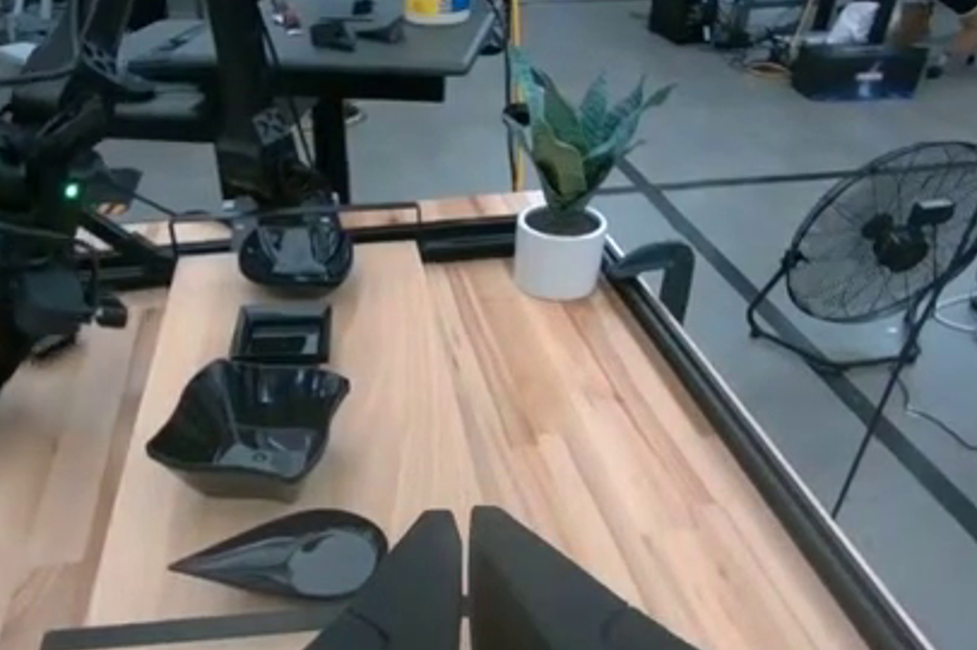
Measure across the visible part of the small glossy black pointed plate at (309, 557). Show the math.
Real span ≈ 3.6 cm
Edges: (279, 518), (279, 593)
Span in pixels = 593 − 518 = 75 px
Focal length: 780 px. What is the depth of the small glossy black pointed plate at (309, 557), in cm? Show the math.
Depth = focal length × real span / span in pixels = 780 × 3.6 / 75 = 37.4 cm
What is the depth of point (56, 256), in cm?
64.7
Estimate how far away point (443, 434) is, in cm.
45.4
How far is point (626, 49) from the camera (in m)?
4.727
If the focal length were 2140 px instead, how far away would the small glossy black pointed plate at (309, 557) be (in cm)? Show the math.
Depth = focal length × real span / span in pixels = 2140 × 3.6 / 75 = 102.7 cm
